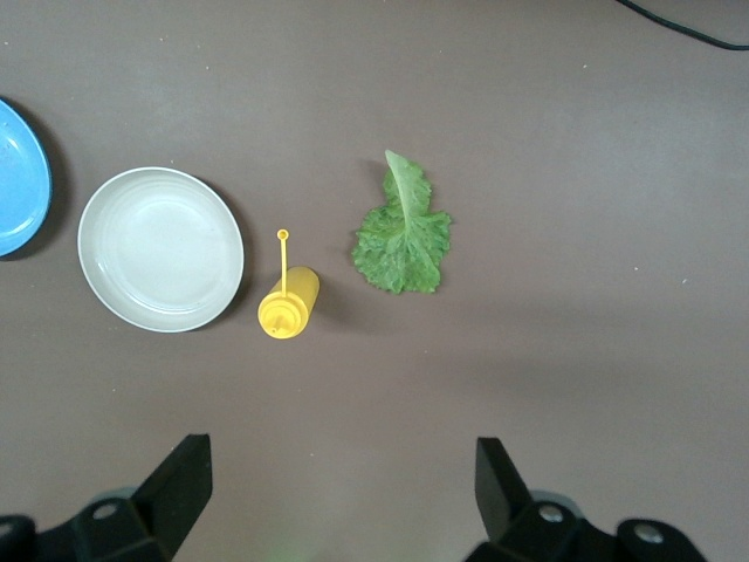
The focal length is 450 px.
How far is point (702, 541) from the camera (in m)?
0.645
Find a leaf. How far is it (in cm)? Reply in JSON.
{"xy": [399, 252], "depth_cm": 54.2}
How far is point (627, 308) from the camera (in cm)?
57.4
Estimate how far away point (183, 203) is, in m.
0.544
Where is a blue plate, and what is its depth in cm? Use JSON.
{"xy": [25, 169], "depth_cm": 52.8}
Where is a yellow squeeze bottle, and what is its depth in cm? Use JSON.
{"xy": [284, 310], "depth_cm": 42.0}
